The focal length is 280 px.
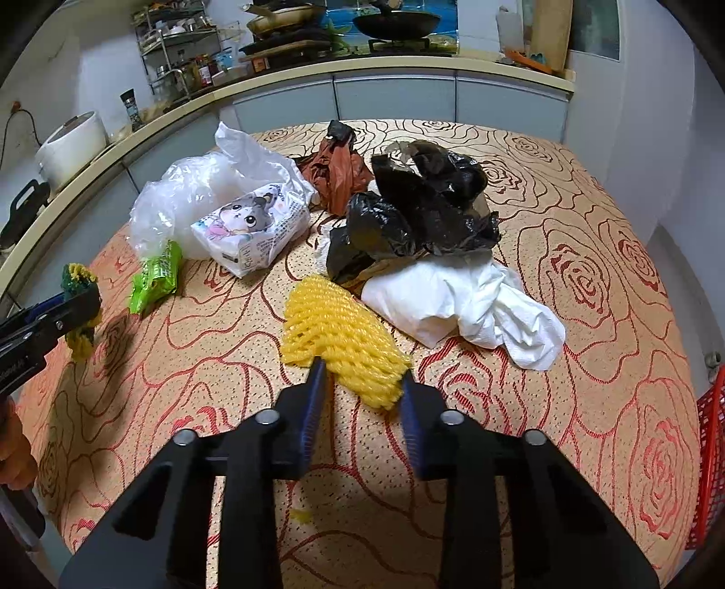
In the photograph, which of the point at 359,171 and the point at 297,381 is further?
the point at 359,171

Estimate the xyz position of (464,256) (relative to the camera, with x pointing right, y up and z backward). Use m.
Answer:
(0.044, 0.017, -0.111)

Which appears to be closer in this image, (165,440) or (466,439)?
(466,439)

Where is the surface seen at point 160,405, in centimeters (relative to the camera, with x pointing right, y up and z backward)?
(-11.8, -6.3, -12.4)

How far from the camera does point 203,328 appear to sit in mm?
157

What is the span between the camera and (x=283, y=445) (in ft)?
0.226

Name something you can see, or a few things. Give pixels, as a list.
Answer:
- yellow foam net (338, 338)

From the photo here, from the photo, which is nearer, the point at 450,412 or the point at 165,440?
the point at 450,412

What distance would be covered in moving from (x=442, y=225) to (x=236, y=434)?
0.338 ft

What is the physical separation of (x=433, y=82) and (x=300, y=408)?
0.864m

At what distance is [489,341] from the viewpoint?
11.6 cm

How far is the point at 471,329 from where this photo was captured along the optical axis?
109 mm

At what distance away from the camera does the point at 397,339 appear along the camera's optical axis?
0.458 ft

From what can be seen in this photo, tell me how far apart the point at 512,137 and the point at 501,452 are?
41.5cm

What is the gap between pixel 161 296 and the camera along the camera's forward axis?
0.582 ft

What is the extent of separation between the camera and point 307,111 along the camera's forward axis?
2.378 ft

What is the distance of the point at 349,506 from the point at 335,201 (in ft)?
0.624

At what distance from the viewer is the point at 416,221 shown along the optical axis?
0.110 metres
